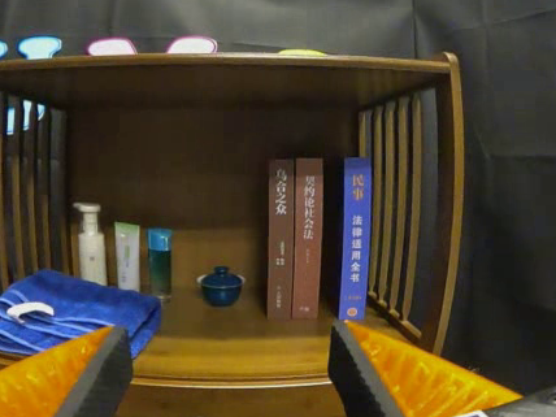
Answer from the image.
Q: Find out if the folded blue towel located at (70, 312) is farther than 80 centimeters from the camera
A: no
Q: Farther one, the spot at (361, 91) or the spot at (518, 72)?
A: the spot at (518, 72)
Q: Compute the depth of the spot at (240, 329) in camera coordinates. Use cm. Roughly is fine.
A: 57 centimeters
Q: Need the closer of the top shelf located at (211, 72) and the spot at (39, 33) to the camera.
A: the top shelf located at (211, 72)
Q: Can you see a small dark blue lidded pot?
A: yes
